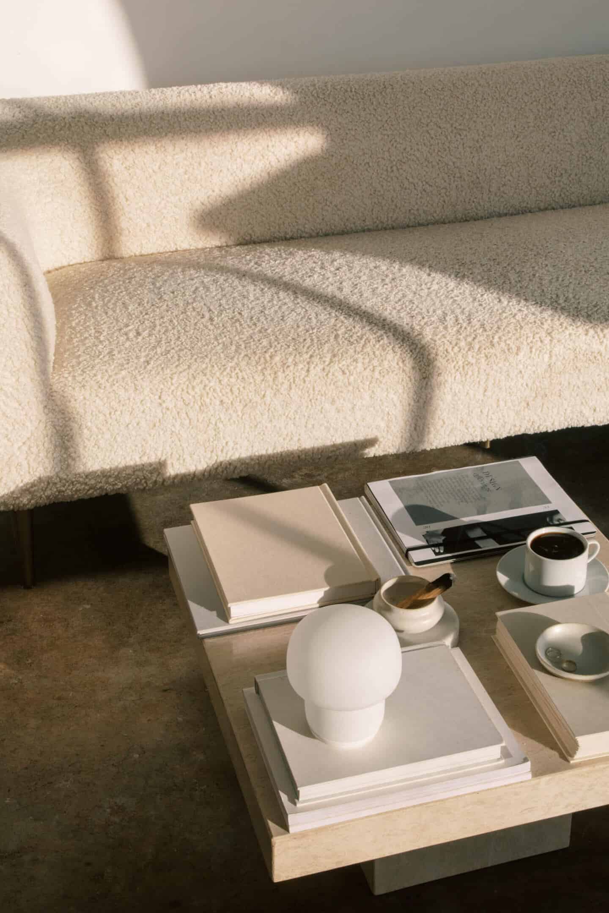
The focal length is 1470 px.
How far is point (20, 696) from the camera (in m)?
2.363
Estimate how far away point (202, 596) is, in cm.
193.6
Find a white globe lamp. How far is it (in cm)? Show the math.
Pixel: (343, 672)
Edges: (343, 604), (345, 747)
Size in pixels = √((345 - 343)² + (747 - 604)²) = 143 px
Real size ≈ 15.4 cm
Depth = focal length × real size / size in pixels = 1470 × 15.4 / 143 = 158.3 cm
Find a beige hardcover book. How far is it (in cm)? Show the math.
Pixel: (282, 551)
Edges: (198, 539), (374, 568)
Size in pixels = √((374 - 198)² + (568 - 539)²) = 178 px
Real size ≈ 23.6 cm
Depth = focal length × real size / size in pixels = 1470 × 23.6 / 178 = 194.9 cm
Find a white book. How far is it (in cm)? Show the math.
Pixel: (394, 791)
Edges: (271, 780), (529, 761)
Size in pixels = √((529 - 271)² + (780 - 761)²) = 259 px
Real size ≈ 28.2 cm
Depth = focal length × real size / size in pixels = 1470 × 28.2 / 259 = 160.1 cm
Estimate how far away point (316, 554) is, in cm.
195.2
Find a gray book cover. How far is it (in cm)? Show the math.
Pixel: (403, 735)
Edges: (280, 748), (486, 713)
Size in pixels = √((486 - 280)² + (748 - 713)²) = 209 px
Real size ≈ 23.4 cm
Depth = focal length × real size / size in pixels = 1470 × 23.4 / 209 = 164.6 cm
